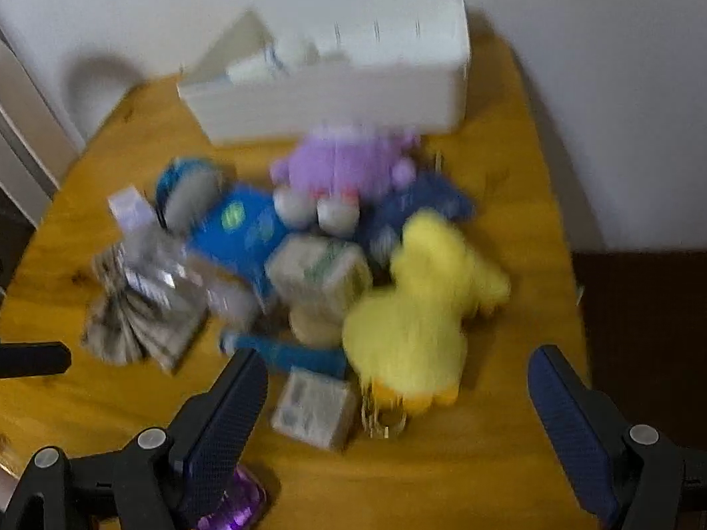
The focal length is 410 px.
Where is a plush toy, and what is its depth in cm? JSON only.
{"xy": [402, 338], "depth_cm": 21.2}
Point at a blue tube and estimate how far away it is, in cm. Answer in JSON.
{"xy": [280, 356], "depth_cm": 23.3}
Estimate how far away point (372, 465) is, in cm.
21.3
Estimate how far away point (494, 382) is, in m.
0.235
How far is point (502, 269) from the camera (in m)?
0.281
